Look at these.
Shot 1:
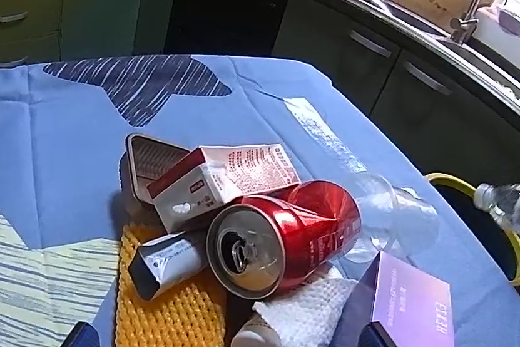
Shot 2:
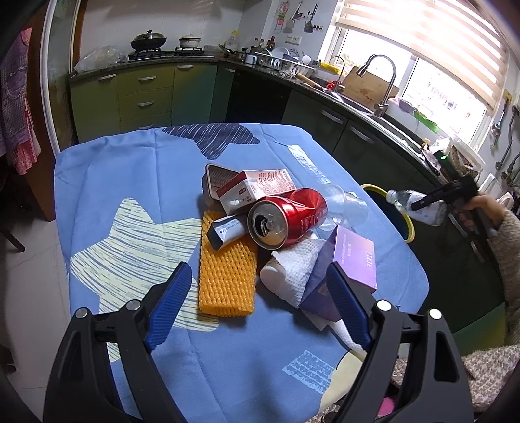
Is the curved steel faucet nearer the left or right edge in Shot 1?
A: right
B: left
A
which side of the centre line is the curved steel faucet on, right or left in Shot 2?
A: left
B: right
B
